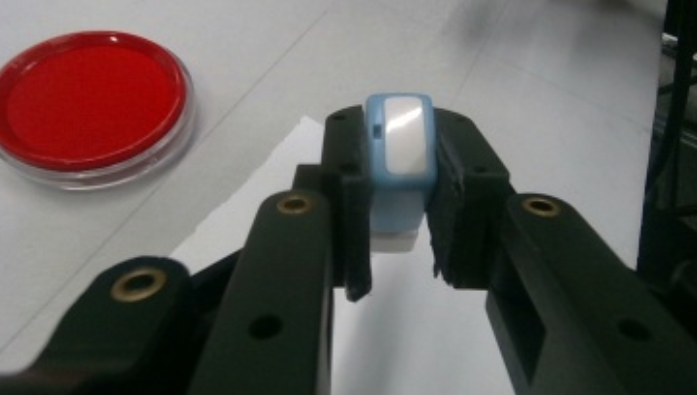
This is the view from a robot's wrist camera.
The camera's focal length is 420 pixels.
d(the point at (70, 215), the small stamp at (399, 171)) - 5.5 inches
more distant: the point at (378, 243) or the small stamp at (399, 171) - the point at (378, 243)
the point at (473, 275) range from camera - 3.4 inches
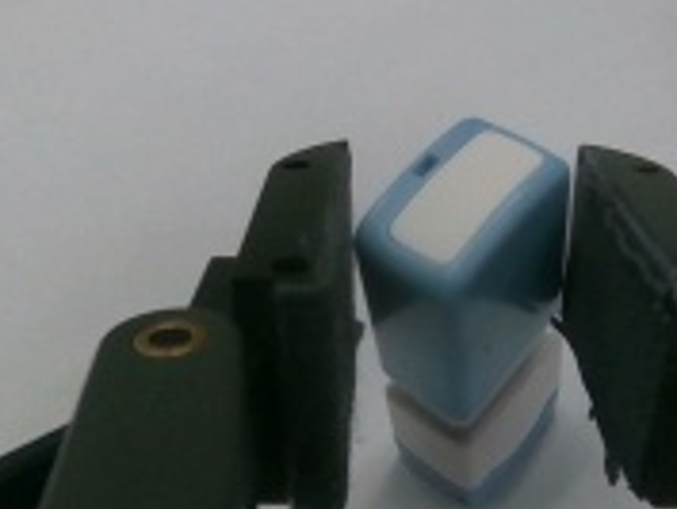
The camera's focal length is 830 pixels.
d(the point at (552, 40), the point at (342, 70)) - 1.8 inches
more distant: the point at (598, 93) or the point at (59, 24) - the point at (59, 24)
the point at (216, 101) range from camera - 7.1 inches
